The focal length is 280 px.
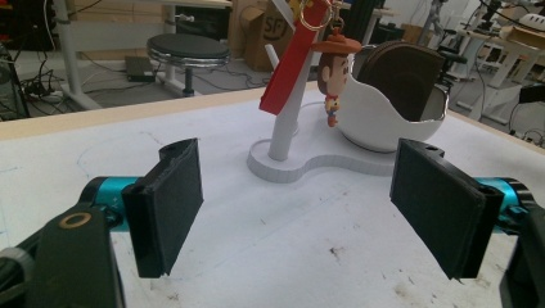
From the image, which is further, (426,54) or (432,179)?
(426,54)

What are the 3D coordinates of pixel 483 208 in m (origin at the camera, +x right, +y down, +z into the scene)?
(0.050, 0.013, 0.065)

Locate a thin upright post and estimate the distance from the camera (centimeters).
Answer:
(287, 121), 25.9 centimeters

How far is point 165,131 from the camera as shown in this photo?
307mm

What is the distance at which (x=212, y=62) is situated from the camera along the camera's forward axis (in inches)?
41.99

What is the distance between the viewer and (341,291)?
184mm

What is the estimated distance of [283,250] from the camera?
0.665 ft

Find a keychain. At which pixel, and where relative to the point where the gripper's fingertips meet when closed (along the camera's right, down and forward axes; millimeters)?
(330, 60), offset (36, -80, 104)

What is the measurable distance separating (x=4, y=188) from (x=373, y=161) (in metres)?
0.327

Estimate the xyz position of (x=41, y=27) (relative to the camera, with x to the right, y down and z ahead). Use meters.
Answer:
(-1.366, -0.750, 1.639)

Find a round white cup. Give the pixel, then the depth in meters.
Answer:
(392, 121), 0.280 meters

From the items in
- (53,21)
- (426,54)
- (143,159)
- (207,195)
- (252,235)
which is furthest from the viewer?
(53,21)

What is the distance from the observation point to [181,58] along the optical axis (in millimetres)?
1002

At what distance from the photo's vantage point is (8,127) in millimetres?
263

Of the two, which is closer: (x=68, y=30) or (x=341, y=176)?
(x=341, y=176)

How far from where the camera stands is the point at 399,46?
0.294 m

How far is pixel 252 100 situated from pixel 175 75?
1863 millimetres

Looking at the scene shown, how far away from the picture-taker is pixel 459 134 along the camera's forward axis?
1.603ft

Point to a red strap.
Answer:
(289, 68)

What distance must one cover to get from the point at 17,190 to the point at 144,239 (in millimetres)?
203

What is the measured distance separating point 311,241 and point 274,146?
100 millimetres
